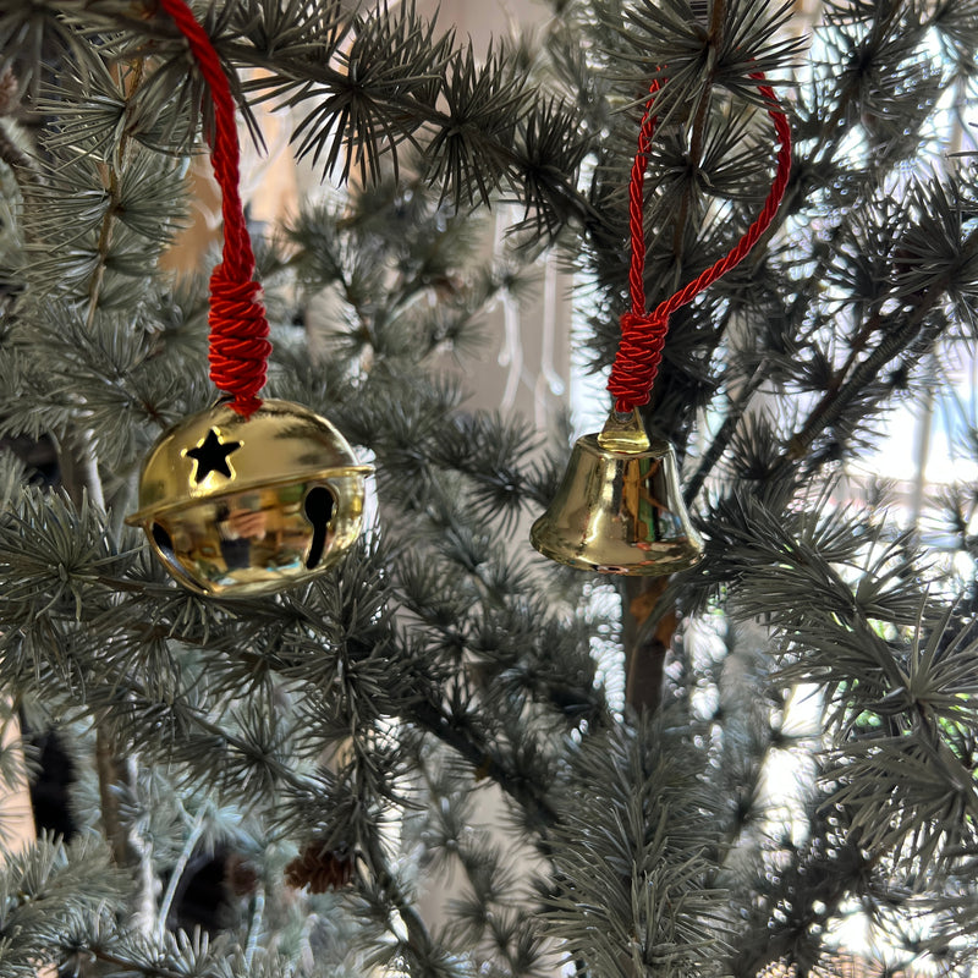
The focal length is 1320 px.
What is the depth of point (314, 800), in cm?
32.7
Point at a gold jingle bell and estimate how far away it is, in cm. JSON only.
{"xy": [251, 498], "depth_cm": 23.6}
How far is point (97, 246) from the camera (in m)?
0.302
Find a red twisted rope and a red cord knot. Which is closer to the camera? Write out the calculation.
Red twisted rope: pixel (657, 323), depth: about 26.8 cm
Red cord knot: pixel (237, 339), depth: about 23.9 cm
Comparison: 23.9 < 26.8
Closer: red cord knot
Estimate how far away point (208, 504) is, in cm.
23.6
